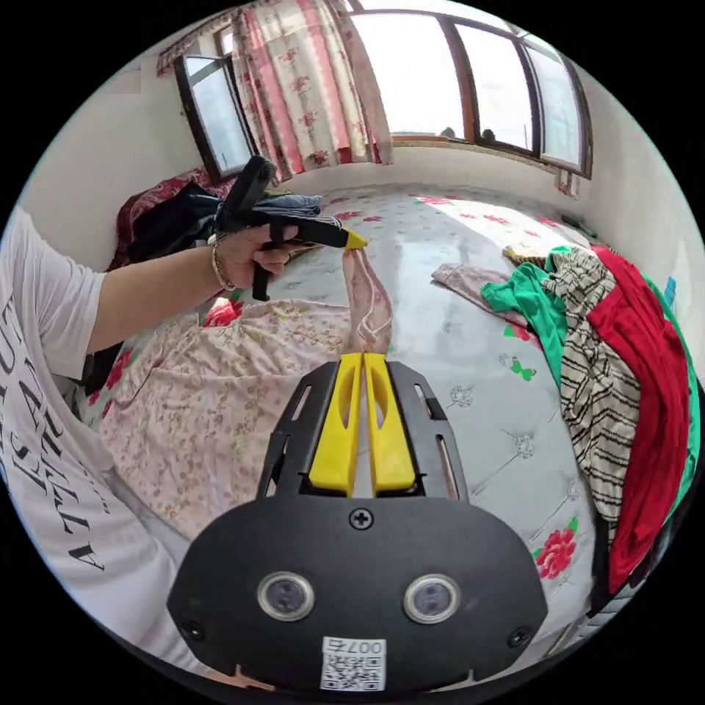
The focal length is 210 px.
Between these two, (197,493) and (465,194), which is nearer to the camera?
(197,493)

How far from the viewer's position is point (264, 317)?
0.459 metres

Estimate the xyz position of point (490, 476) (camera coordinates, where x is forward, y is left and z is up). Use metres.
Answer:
(0.202, -0.175, -0.147)

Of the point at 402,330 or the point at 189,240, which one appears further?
the point at 189,240

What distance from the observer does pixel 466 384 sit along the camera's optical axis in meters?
0.285

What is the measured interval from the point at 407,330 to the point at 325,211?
1.078 metres

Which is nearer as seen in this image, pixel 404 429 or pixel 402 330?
pixel 404 429

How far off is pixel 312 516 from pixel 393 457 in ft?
0.108

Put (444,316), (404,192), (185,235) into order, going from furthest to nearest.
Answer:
(404,192), (185,235), (444,316)

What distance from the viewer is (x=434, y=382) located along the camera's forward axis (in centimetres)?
29.6

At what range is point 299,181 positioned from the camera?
129.4cm

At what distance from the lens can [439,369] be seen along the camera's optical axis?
0.308 m

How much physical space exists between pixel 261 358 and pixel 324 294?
0.214m

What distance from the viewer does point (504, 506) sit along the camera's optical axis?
17.4 cm

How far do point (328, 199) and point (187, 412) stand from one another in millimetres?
1553

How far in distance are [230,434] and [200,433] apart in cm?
7.3

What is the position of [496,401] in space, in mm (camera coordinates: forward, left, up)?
(260, -214, -61)

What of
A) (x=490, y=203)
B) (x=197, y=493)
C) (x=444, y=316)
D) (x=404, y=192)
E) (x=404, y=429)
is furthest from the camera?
(x=404, y=192)

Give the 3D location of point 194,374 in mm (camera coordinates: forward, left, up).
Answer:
(370, 343, -32)

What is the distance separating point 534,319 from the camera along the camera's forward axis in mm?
317

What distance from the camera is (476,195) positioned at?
1.030 meters

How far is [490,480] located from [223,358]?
50.3 centimetres

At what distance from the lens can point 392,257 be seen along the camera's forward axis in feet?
1.796
